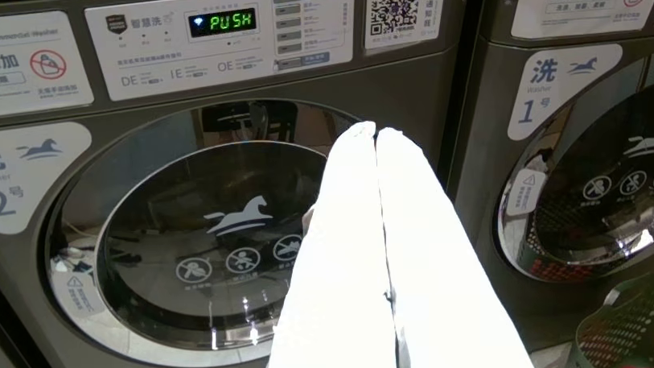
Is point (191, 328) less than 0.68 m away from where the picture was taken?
No.

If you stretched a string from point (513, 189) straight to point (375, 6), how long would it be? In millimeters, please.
432 mm or so.

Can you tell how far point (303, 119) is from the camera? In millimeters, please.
The depth is 684 mm.

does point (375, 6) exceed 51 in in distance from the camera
No.

